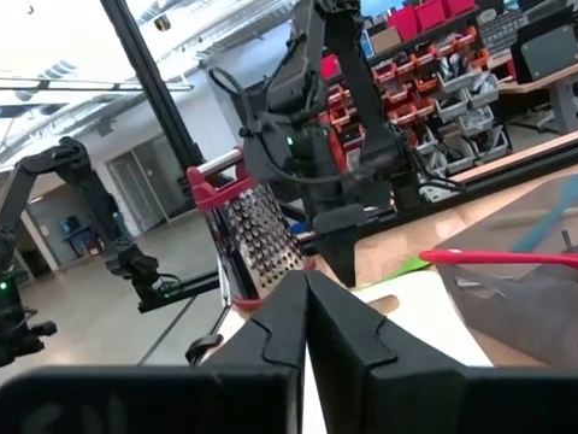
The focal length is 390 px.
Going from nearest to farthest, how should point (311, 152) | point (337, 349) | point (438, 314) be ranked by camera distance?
point (337, 349) < point (438, 314) < point (311, 152)

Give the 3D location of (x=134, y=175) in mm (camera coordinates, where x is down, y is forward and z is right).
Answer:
(-580, 5351, -2169)

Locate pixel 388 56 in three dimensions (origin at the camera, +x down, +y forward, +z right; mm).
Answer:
(-923, 2291, 566)

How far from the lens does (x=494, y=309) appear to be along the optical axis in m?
0.34

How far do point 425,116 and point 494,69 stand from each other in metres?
0.47

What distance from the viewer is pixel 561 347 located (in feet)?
1.00

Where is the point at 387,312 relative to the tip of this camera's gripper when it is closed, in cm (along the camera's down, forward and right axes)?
(7.3, 27.6, 9.1)

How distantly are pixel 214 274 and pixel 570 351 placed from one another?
70.1 centimetres

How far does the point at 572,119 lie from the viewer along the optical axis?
2.52 m

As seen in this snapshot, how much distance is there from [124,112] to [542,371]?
589.6 centimetres

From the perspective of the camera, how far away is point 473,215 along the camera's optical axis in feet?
2.15

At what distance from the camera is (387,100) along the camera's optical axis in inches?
94.51

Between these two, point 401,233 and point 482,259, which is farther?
point 401,233

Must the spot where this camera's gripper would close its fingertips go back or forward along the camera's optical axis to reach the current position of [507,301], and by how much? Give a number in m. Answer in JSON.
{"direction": "forward", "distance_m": 0.209}

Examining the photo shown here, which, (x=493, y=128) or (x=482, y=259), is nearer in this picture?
(x=482, y=259)

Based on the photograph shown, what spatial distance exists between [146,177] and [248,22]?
249.5 centimetres

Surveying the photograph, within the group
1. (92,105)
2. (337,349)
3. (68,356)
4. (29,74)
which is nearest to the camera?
(337,349)

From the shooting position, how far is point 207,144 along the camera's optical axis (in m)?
5.44

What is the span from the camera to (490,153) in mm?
2334

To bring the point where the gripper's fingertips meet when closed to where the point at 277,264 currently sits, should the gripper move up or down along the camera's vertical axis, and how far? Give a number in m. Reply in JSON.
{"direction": "down", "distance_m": 0.060}

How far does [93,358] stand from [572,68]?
12.268 ft

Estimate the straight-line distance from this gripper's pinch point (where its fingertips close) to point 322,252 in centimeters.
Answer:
36.7

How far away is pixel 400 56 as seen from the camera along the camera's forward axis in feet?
7.51

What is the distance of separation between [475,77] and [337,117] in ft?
2.56

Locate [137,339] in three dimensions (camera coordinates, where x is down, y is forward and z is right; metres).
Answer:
(1.001, 3.114, -1.240)

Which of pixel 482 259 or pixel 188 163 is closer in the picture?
pixel 482 259

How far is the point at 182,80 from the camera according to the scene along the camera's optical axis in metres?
5.32
